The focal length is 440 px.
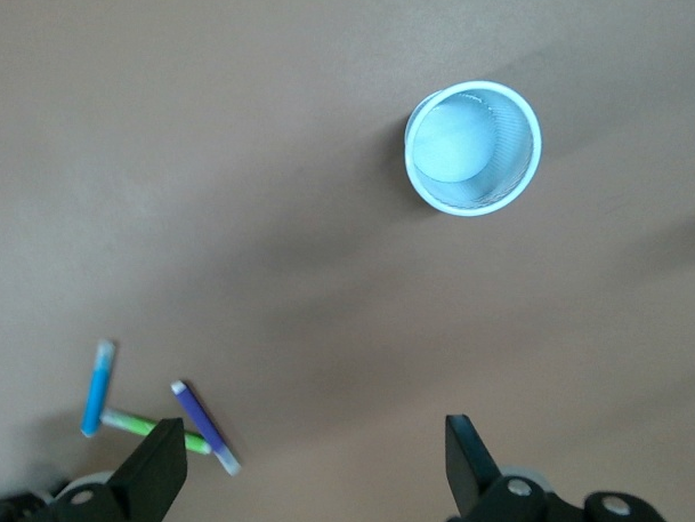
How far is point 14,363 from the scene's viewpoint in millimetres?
516

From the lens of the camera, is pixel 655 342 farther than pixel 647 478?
No

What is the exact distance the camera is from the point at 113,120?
1.339 feet

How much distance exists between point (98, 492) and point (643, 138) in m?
0.440

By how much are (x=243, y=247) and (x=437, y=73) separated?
23.9 centimetres

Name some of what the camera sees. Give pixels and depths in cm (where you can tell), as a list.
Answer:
- bright sky-blue marker (95, 391): 50.5 cm
- pale light blue mesh cup (474, 146)

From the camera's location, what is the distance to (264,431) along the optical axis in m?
0.514

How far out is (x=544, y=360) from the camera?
1.479 feet

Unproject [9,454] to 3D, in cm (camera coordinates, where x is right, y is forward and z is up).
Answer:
(-44.1, 56.8, -25.2)

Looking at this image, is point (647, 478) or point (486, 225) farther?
point (647, 478)

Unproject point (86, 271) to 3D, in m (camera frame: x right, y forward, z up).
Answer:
(-0.278, 0.465, -0.011)

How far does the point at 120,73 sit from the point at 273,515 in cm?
53.4

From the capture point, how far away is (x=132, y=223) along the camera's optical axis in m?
0.441

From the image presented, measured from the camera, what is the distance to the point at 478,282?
0.430 m

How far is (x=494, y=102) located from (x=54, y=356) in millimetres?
537

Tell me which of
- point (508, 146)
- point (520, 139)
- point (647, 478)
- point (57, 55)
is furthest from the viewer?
point (647, 478)

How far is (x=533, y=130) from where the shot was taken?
0.957ft

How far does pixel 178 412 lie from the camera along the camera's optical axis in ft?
1.698
